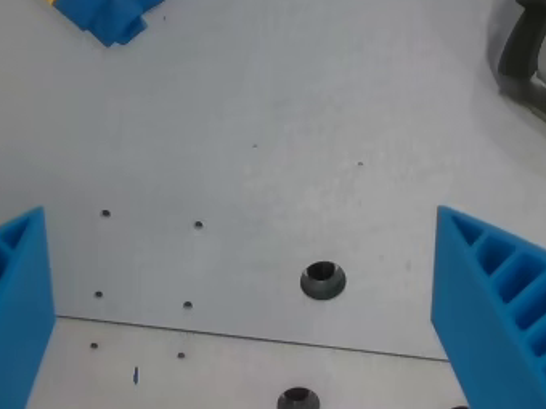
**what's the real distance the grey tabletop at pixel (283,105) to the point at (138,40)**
5.7 centimetres

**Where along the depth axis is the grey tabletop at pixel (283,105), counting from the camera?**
35.8 centimetres

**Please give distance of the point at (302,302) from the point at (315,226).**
3.4 centimetres

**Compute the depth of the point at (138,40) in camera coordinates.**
34.5 centimetres

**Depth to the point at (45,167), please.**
36.4 centimetres

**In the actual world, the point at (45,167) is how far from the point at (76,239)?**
3.2 centimetres

